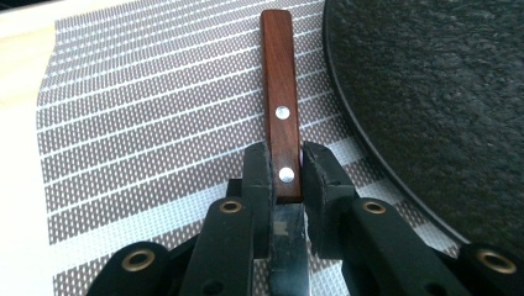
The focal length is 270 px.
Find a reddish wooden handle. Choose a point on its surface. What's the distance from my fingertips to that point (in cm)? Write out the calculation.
Where the fingertips would meet: pixel (284, 166), depth ≈ 11.4 cm
Reddish wooden handle: pixel (282, 136), depth ≈ 9.6 cm
Forward = object depth - fingertip depth = 9.6 - 11.4 = -1.8 cm
Right of the fingertips ≈ -0.2 cm
Down from the fingertips ≈ -1.2 cm
Distance = √(forward² + right² + down²) = √((-1.8)² + (-0.2)² + (-1.2)²) = 2.2 cm
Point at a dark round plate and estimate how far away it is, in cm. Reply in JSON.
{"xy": [424, 57], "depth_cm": 12.5}
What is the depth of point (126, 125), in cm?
11.9
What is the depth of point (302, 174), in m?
0.09
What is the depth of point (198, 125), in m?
0.12
